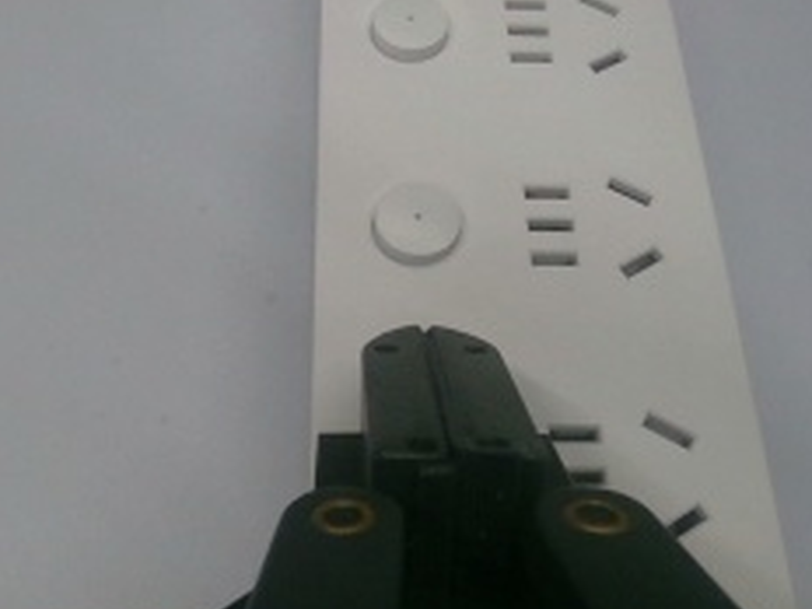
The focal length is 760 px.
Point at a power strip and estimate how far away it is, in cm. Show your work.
Pixel: (516, 211)
Endpoints: (316, 336), (717, 255)
Apparent span = √((717 − 316)² + (336 − 255)²) = 409 px
True span ≈ 6.7 cm
Distance = focal length × true span / apparent span = 760 × 6.7 / 409 = 12.4 cm
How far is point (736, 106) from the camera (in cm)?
17.5
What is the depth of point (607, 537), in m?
0.065
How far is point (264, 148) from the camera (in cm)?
16.8
